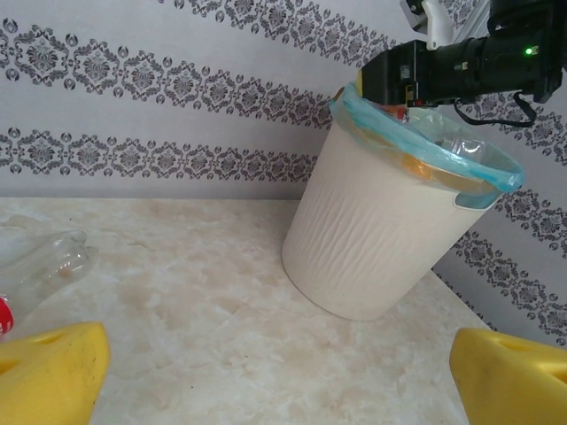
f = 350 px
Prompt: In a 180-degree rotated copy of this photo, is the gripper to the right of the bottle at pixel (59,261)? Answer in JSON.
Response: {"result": "no"}

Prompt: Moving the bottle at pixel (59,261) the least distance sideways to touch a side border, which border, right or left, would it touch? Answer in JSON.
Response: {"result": "left"}

